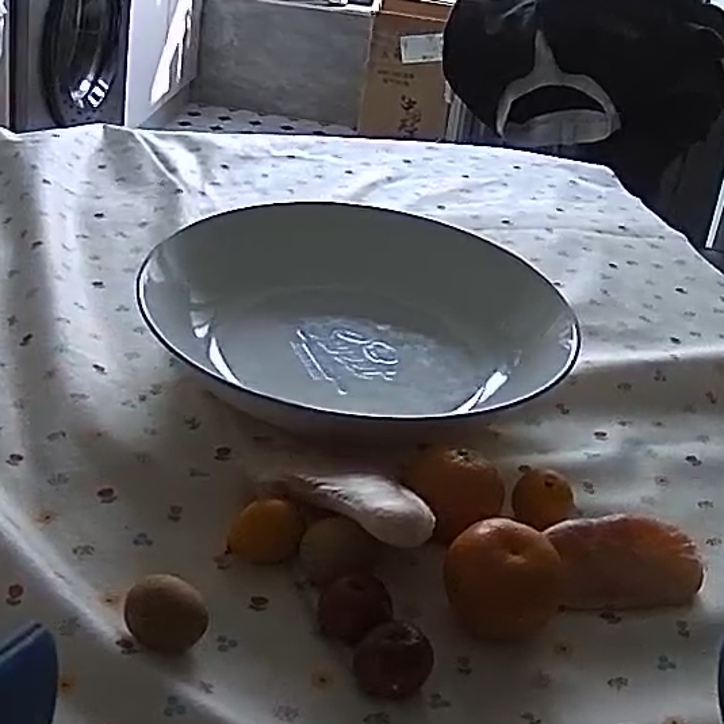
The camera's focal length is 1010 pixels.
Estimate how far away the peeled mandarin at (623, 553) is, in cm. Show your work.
Actual span ≈ 3.8 cm
Opposite edges: (620, 513), (628, 611)
Apparent span = √((628 − 620)² + (611 − 513)²) = 98 px
Distance from the camera = focal length × actual span ÷ apparent span = 1010 × 3.8 ÷ 98 = 39.2 cm
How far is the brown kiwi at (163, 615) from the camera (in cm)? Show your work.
Actual span ≈ 2.9 cm
Opposite edges: (124, 596), (203, 635)
Apparent span = √((203 − 124)² + (635 − 596)²) = 88 px
Distance from the camera = focal length × actual span ÷ apparent span = 1010 × 2.9 ÷ 88 = 33.3 cm
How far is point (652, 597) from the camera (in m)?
0.373
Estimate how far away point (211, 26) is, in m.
2.964
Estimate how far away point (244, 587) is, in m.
0.355
